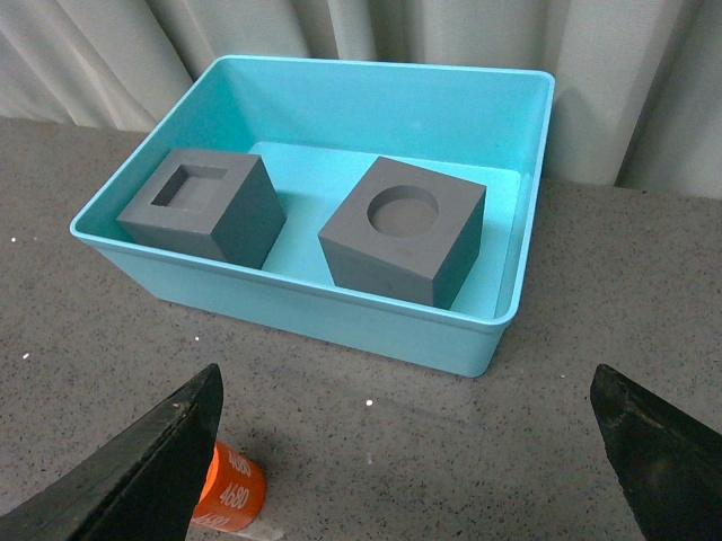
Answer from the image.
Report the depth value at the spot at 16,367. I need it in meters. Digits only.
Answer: 0.392
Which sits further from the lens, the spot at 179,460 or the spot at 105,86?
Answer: spot at 105,86
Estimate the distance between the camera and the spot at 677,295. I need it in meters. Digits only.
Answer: 0.338
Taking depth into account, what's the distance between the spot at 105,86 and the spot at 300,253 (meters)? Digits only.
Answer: 0.355
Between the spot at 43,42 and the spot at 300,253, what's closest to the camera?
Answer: spot at 300,253
